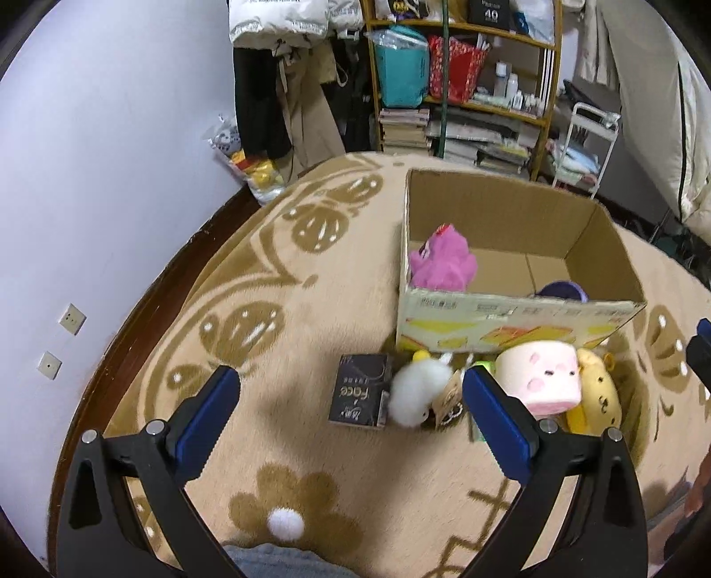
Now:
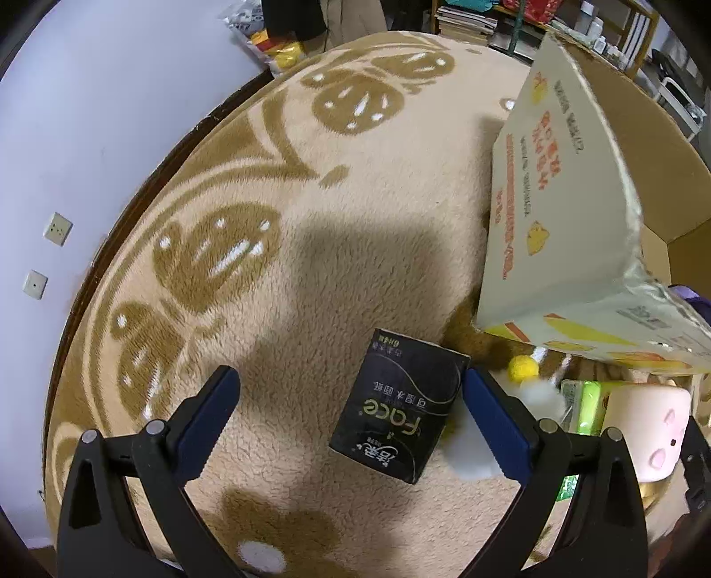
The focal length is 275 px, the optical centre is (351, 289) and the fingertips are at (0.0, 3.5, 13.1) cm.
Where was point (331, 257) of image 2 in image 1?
[313, 326]
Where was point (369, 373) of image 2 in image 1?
[341, 375]
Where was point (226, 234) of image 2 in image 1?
[250, 320]
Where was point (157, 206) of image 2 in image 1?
[194, 304]
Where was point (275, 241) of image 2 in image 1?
[281, 321]
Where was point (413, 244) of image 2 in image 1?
[359, 312]
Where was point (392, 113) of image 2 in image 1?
[342, 234]
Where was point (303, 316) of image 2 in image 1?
[302, 357]
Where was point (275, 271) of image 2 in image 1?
[283, 336]
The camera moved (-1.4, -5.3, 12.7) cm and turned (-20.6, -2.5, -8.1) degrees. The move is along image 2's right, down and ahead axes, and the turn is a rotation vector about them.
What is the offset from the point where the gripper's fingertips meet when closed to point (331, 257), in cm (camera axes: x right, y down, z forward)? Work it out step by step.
Match in image 1: (313, 326)
Lens distortion: small
With the camera's turn undone = (313, 326) rotated by (20.6, 2.5, 8.1) degrees = (327, 221)
Shift in y = 221 − 257 = -36 px
Pixels from centre = 221 − 289 = -68 px
Depth = (focal length × move down − pixels from centre × move ahead) ÷ shift = (275 × (-5.3) − (-68) × 12.7) ÷ (-36) = (-1457.5 − (-863.6)) ÷ (-36) = -593.9 ÷ (-36) = 16.5 cm
Right of the camera = (x − centre x) × depth ÷ focal length = (331 − 351) × 16.5 ÷ 275 = -1.2 cm
Down from the camera = (y − centre y) × depth ÷ focal length = (257 − 289) × 16.5 ÷ 275 = -1.9 cm
Offset = (right, down, depth) − fingertips = (-1.2, -1.9, 16.5) − (0.0, 3.5, 13.1) = (-1.2, -5.4, 3.4) cm
Is that point where the fingertips would close? no
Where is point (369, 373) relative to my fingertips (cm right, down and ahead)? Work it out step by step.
Match in image 1: (341, 375)
Lens distortion: small
With the camera's turn undone = (341, 375) rotated by (20.6, 2.5, 8.1) degrees = (349, 272)
Shift in y = 272 − 373 = -101 px
Pixels from centre = 272 − 289 = -17 px
Depth = (focal length × move down − pixels from centre × move ahead) ÷ shift = (275 × (-5.3) − (-17) × 12.7) ÷ (-101) = (-1457.5 − (-215.9)) ÷ (-101) = -1241.6 ÷ (-101) = 12.3 cm
Right of the camera = (x − centre x) × depth ÷ focal length = (369 − 351) × 12.3 ÷ 275 = 0.8 cm
Down from the camera = (y − centre y) × depth ÷ focal length = (373 − 289) × 12.3 ÷ 275 = 3.8 cm
Offset = (right, down, depth) − fingertips = (0.8, 3.8, 12.3) − (0.0, 3.5, 13.1) = (0.8, 0.3, -0.8) cm
Is that point where the fingertips would close? yes
